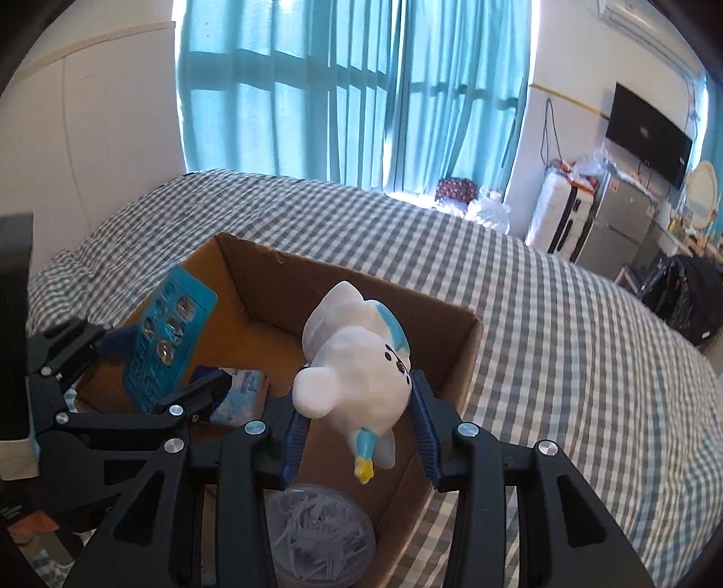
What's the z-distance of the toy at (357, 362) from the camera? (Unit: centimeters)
9.1

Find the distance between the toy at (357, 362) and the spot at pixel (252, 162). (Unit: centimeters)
109.1

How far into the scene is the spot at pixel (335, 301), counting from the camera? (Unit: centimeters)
12.1

